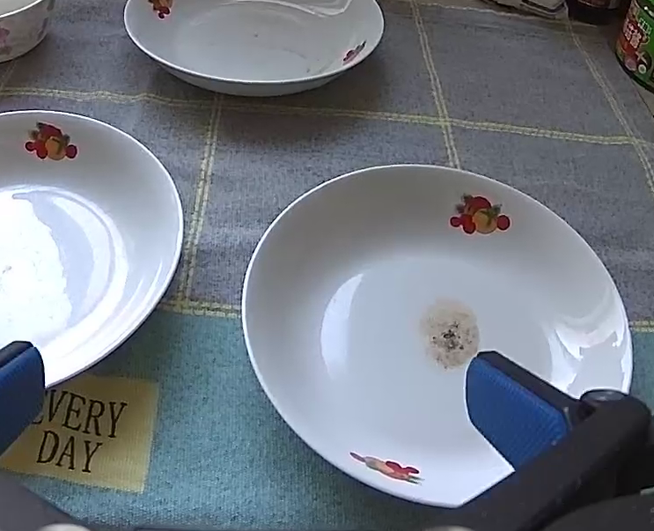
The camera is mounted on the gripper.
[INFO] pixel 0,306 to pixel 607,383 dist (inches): 11.2
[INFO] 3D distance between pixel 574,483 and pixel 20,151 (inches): 13.5
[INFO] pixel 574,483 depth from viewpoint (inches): 2.8
